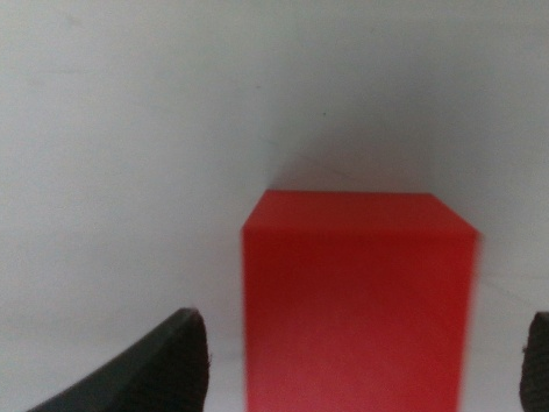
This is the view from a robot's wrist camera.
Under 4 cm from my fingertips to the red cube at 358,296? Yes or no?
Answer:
yes
